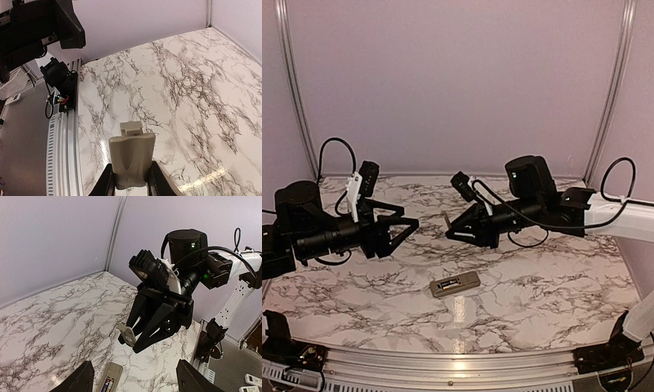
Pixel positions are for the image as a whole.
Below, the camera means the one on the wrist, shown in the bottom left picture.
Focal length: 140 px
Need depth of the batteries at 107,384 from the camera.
Its depth is about 12.3 in.
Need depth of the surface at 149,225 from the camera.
Its depth is about 28.4 in.
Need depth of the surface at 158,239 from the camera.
Its depth is about 28.7 in.
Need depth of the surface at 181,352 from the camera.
Its depth is about 19.7 in.
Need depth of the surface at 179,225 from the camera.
Its depth is about 25.0 in.
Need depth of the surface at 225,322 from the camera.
Its depth is about 17.1 in.
